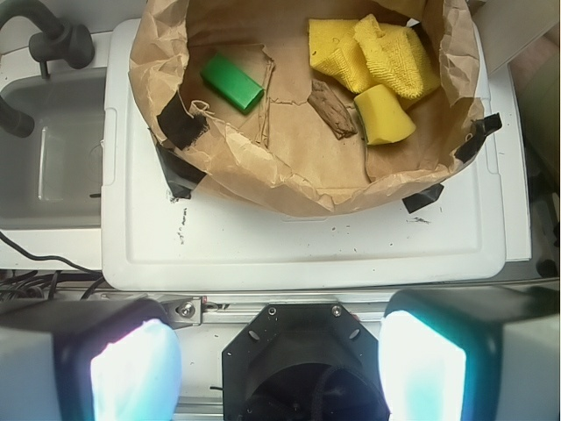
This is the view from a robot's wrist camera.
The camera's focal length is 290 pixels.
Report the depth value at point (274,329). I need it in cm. 25.9
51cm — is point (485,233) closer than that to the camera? yep
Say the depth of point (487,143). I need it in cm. 28.0
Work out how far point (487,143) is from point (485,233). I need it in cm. 9.3
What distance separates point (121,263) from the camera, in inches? 11.2
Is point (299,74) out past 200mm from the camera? yep
